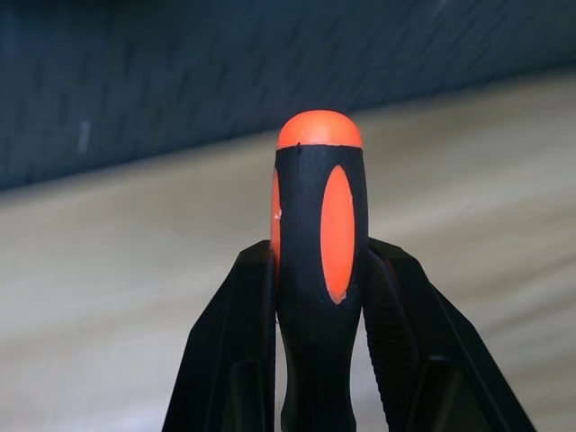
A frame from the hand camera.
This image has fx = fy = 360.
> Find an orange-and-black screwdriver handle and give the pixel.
(319, 261)
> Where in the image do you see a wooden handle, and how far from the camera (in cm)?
not in frame
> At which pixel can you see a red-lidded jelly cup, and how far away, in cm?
not visible
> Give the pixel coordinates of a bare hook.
no bare hook in view
